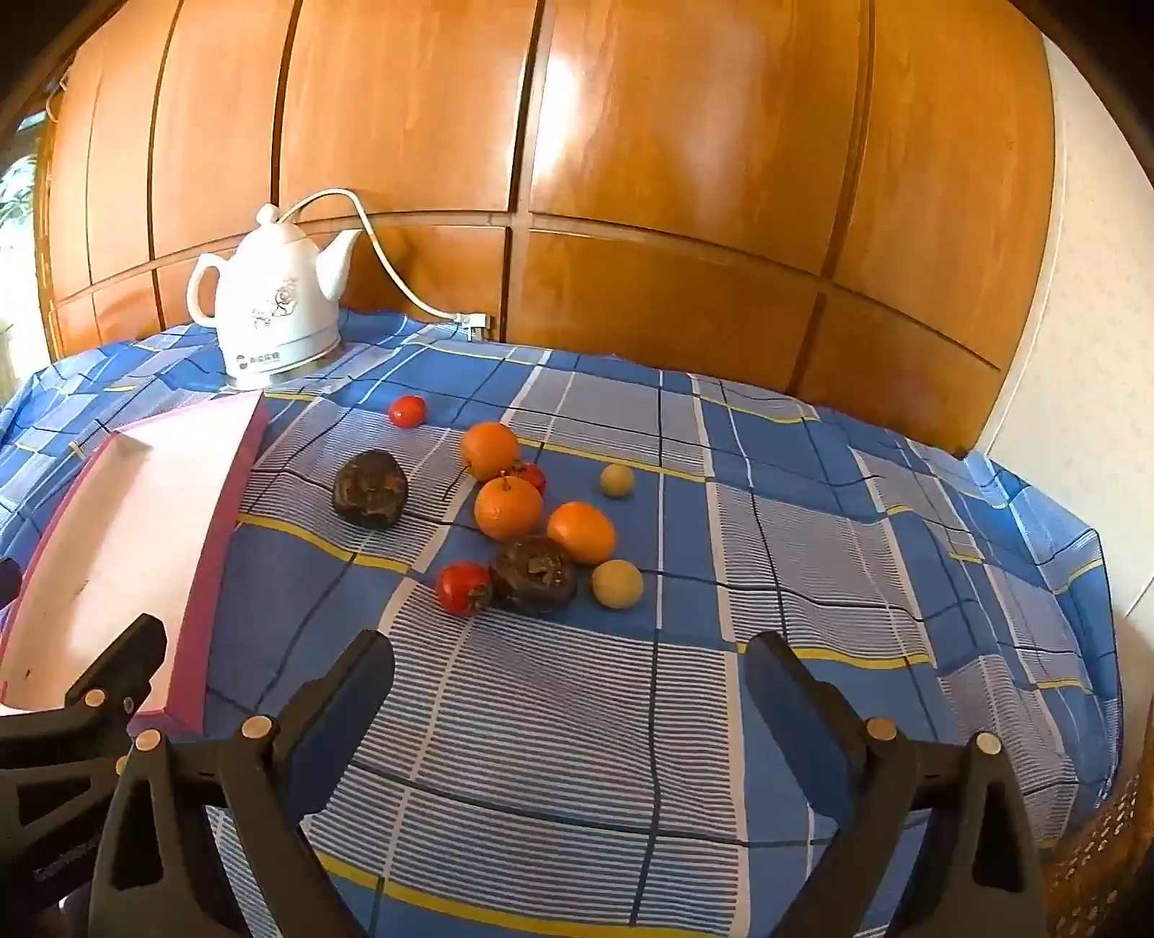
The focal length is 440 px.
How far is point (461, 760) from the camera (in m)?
0.149
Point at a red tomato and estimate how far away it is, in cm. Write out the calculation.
Pixel: (462, 584)
Opposite edges: (463, 562), (463, 615)
Apparent size = 615 - 562 = 53 px
True size ~ 2.6 cm
Distance = focal length * true size / apparent size = 440 * 2.6 / 53 = 21.6 cm
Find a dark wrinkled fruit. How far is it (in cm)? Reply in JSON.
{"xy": [370, 490], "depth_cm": 24.3}
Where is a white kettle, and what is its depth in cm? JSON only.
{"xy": [278, 291], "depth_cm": 33.7}
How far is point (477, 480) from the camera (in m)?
0.302
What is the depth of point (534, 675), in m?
0.190
